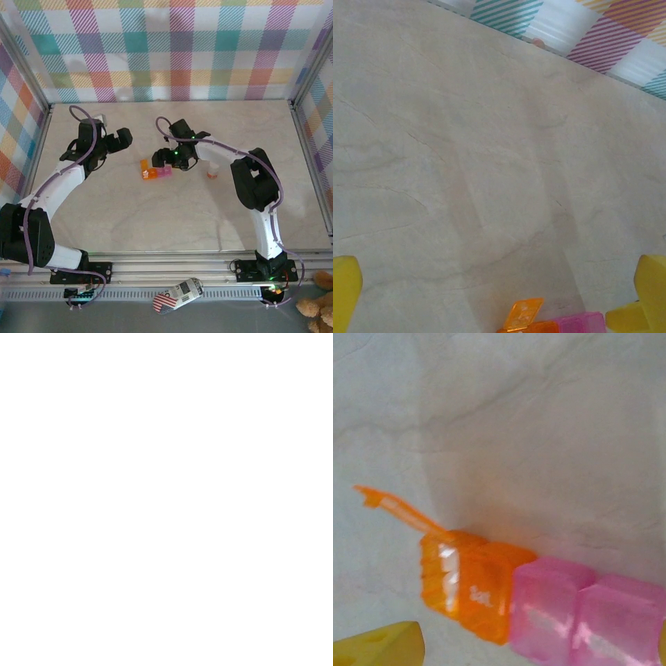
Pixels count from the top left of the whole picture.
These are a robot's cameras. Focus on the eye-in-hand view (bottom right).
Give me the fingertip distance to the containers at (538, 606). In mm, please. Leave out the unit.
23

